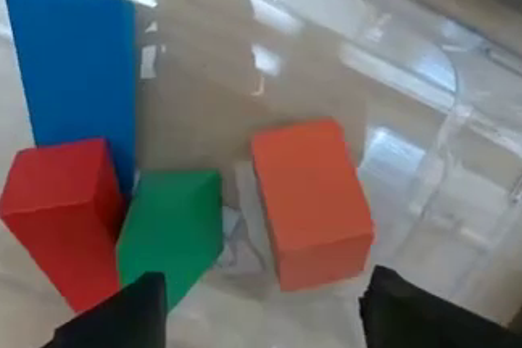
object length the orange-red cube at (x=314, y=198) (inches) ... 2.0
camera-to-blue block at (x=71, y=28) distance (inches) ... 5.6
the orange-red cube at (x=314, y=198) depth estimate (inches) ... 6.0
the orange-red cube at (x=314, y=198) width (inches) ... 1.1
depth reading for the red block at (x=60, y=205) (inches) ... 5.4
